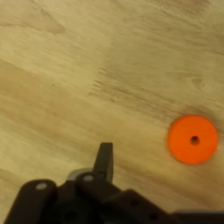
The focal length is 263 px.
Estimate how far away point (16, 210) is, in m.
0.093
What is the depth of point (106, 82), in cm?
19.3
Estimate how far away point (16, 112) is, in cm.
19.3
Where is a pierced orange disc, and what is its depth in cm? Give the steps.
Location: (188, 136)
Edges: (166, 136), (218, 141)
Size in pixels = √((218 - 166)² + (141 - 136)²) = 52 px
Real size ≈ 3.8 cm
Distance = focal length · real size / size in pixels = 263 · 3.8 / 52 = 19.2 cm
